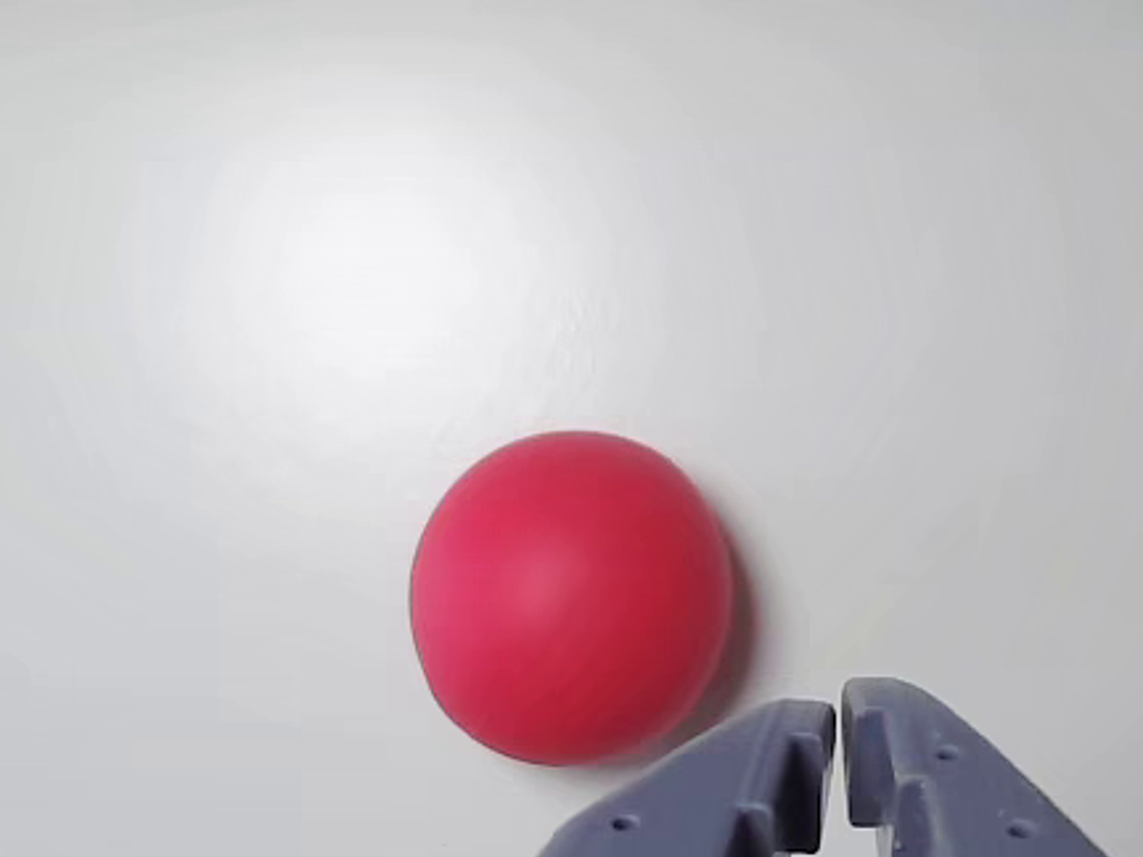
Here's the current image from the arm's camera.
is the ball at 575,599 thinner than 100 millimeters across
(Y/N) Y
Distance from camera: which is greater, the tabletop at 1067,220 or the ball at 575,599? the tabletop
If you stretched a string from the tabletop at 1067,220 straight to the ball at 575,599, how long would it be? 141 millimeters or so.
